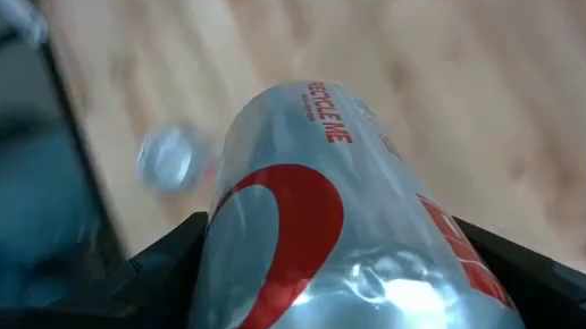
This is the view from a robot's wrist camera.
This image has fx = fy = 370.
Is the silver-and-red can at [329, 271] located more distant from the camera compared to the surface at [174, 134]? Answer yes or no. no
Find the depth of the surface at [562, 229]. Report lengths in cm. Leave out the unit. 36.5
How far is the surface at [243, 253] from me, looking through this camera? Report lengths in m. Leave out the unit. 0.070
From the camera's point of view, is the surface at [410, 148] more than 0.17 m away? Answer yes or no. yes
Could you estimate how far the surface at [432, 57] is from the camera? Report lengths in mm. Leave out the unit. 405
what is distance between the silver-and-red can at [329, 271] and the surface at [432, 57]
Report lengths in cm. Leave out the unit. 39.9
